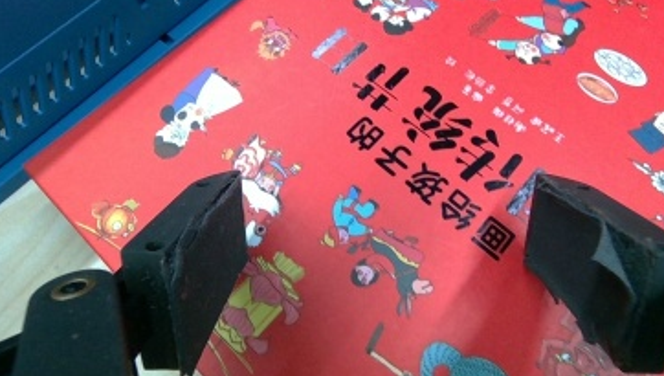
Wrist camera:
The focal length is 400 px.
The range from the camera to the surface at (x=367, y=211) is four inches.
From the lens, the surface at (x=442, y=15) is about five inches away.
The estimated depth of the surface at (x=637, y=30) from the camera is five inches.
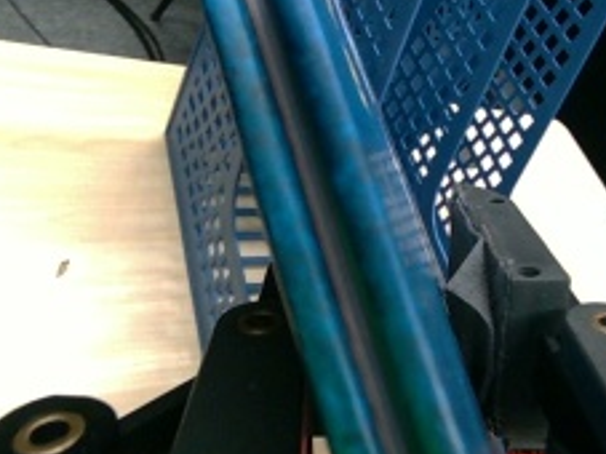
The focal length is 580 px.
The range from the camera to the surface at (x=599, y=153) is fifty-nine inches.
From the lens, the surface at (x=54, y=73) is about twenty inches away.
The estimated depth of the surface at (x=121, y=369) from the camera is fifteen inches.
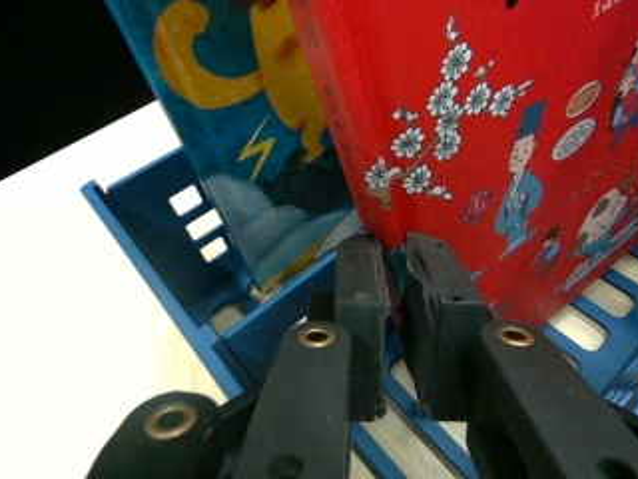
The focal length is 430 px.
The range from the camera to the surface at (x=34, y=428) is eight inches.
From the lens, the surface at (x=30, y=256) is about eleven inches away.
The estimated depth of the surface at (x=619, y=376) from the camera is six inches.
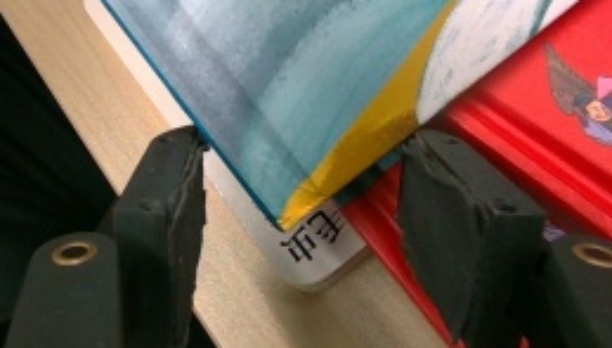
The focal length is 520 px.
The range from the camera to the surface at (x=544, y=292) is three inches.
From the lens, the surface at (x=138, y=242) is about three inches away.
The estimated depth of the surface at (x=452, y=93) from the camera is four inches.
